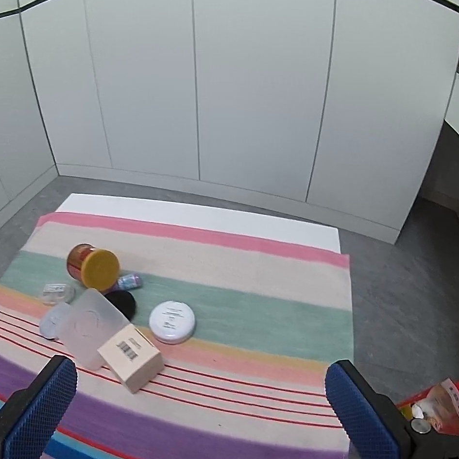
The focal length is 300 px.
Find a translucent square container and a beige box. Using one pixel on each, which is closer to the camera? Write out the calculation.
Translucent square container: at (91, 321), depth ≈ 33.9 cm
Beige box: at (128, 352), depth ≈ 30.3 cm
Comparison: 30.3 < 33.9
Closer to the camera: beige box
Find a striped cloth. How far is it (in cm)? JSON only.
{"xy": [234, 444], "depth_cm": 27.5}
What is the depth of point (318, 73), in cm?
75.8
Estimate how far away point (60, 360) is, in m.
0.097
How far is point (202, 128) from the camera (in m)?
1.082
